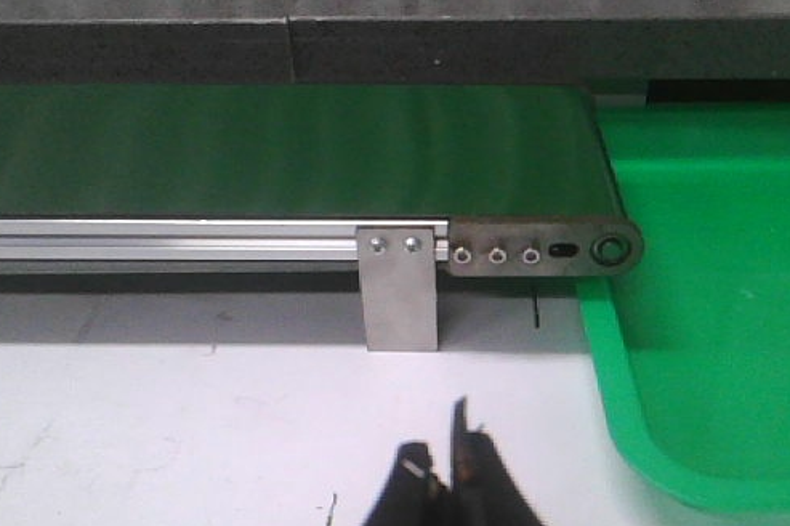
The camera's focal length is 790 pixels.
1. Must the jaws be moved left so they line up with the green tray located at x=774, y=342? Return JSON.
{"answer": false}
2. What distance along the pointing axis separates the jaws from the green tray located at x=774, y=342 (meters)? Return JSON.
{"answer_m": 0.236}
